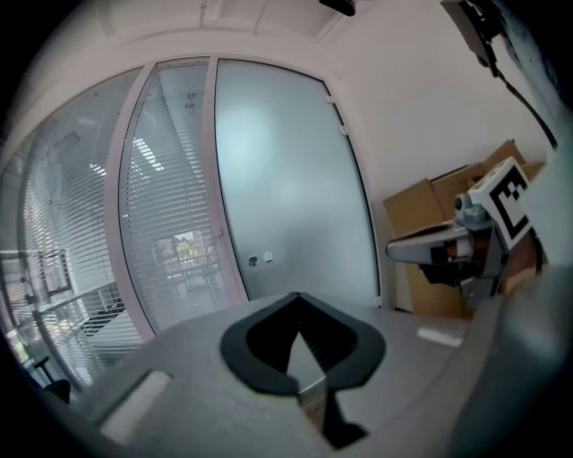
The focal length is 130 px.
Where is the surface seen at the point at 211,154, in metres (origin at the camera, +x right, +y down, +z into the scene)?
(-0.310, -0.277, 0.443)

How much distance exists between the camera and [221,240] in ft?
1.47

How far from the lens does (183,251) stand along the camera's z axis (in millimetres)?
396

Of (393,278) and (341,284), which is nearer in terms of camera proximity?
(341,284)

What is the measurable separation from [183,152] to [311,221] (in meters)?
0.62

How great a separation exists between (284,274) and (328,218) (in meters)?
0.35

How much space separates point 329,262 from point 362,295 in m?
0.39

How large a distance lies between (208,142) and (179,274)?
1.677 ft

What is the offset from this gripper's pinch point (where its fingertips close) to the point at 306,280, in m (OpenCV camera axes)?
(0.062, 0.205, 0.491)

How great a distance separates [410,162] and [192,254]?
1272 millimetres

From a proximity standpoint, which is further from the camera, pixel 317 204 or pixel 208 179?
pixel 317 204

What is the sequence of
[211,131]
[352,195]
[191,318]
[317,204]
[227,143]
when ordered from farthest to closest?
[352,195] > [317,204] > [227,143] > [211,131] > [191,318]

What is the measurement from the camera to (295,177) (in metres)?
0.62

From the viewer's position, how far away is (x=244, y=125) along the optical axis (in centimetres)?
53.4

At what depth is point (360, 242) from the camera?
0.77 meters

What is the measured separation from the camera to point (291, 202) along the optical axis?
60.4cm

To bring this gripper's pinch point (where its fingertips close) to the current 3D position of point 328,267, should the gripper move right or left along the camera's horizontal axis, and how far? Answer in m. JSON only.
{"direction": "right", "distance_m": 0.179}

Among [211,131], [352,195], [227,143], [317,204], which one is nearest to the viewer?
[211,131]

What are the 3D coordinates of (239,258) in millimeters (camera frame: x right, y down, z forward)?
(-200, 126, 491)

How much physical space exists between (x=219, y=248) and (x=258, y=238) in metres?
0.15

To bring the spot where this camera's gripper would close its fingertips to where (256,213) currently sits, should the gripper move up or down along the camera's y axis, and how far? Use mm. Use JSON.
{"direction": "up", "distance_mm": 103}

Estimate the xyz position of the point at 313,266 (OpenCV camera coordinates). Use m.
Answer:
(0.106, 0.196, 0.624)

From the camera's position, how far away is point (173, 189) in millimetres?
388

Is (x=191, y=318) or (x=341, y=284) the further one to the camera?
(x=341, y=284)

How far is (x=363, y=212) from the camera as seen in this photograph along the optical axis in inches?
31.69

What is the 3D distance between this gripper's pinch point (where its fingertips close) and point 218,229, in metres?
0.43

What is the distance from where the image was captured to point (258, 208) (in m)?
0.54
